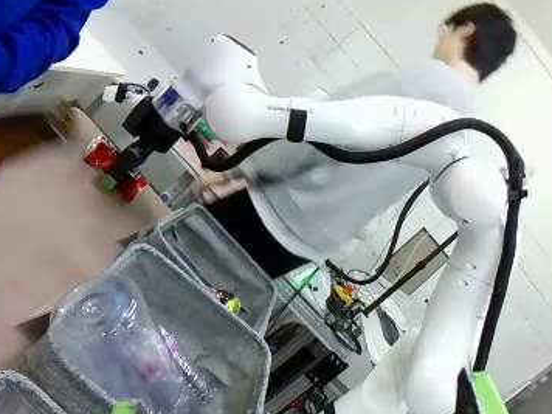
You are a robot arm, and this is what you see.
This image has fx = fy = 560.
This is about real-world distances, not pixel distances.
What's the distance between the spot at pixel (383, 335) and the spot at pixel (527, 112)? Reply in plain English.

Straight line: 1.49 m.

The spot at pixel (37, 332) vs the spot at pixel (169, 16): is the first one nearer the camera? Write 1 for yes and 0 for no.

1

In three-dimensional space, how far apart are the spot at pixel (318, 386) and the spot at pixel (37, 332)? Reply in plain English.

Best guess: 1.74 m.

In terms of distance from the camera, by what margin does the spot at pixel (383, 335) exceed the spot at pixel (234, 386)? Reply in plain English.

1.74 m behind.

